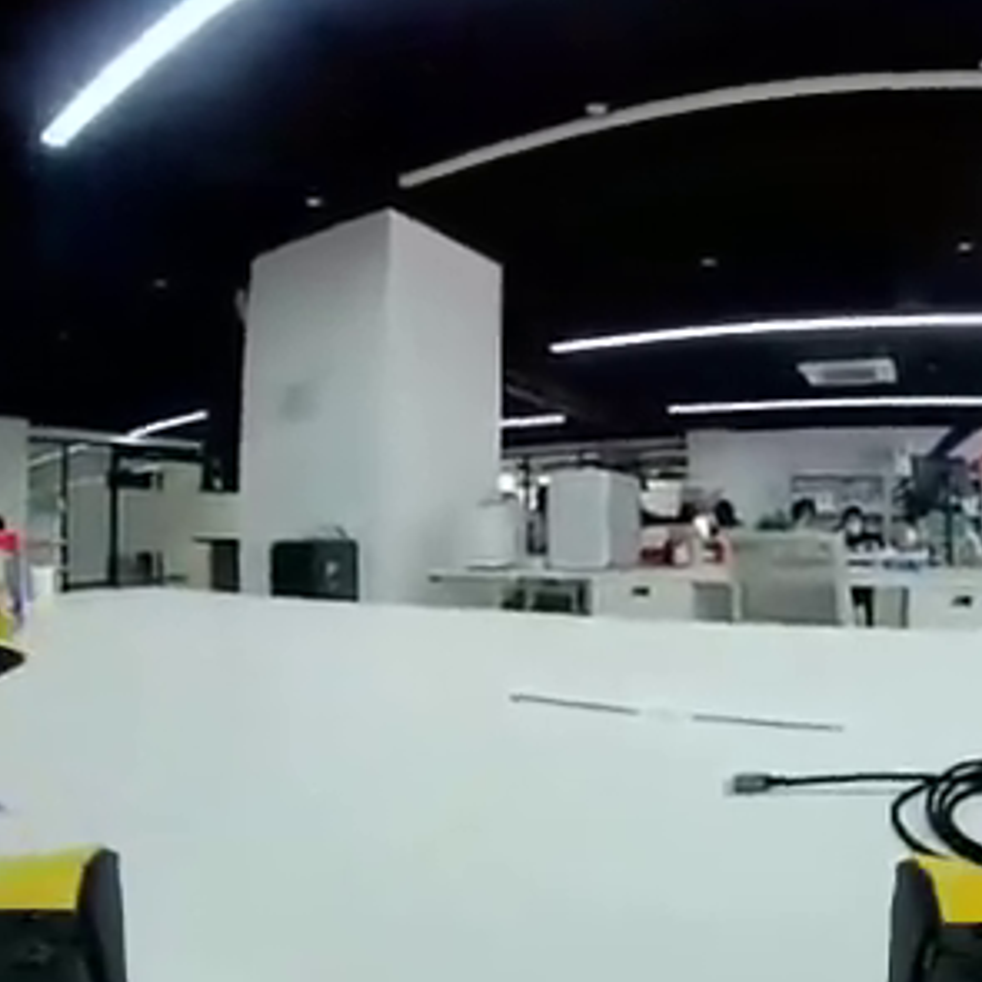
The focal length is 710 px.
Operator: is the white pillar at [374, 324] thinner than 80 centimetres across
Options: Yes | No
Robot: No
